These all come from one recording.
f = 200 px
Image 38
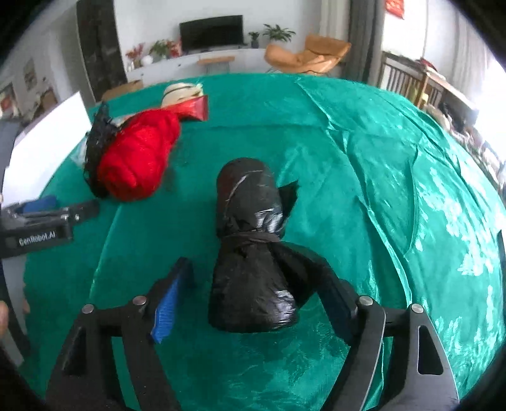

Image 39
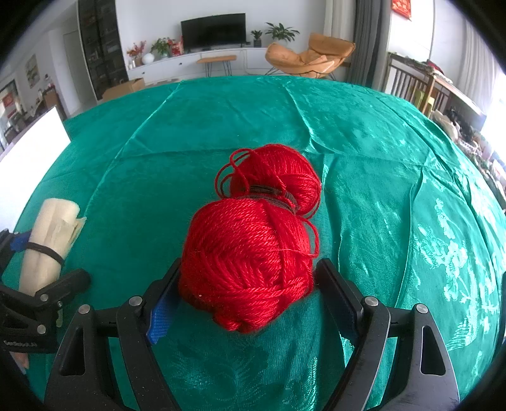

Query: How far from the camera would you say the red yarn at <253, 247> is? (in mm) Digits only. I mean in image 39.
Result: 73
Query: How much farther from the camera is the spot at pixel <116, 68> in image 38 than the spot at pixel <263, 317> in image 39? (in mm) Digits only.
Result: 1781
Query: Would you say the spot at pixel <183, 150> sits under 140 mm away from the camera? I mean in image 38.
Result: No
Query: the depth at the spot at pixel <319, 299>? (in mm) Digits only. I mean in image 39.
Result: 103
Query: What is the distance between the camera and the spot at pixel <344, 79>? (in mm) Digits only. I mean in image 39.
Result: 1917
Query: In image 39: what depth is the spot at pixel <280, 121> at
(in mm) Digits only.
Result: 234
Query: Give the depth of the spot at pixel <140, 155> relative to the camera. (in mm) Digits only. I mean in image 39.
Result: 199
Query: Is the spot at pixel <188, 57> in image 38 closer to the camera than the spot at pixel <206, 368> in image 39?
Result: No
